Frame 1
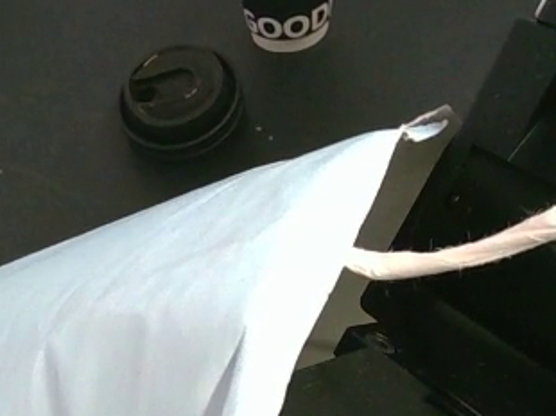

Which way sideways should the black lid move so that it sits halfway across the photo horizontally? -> Right
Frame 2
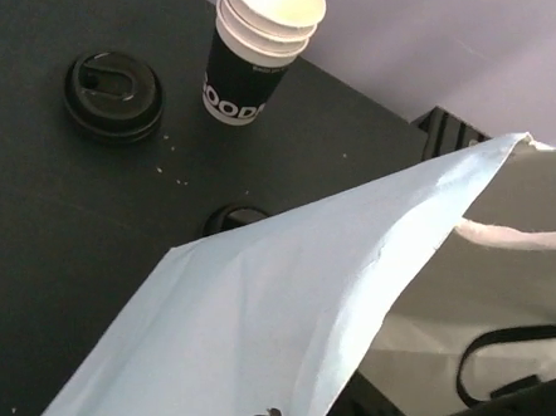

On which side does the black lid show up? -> Left
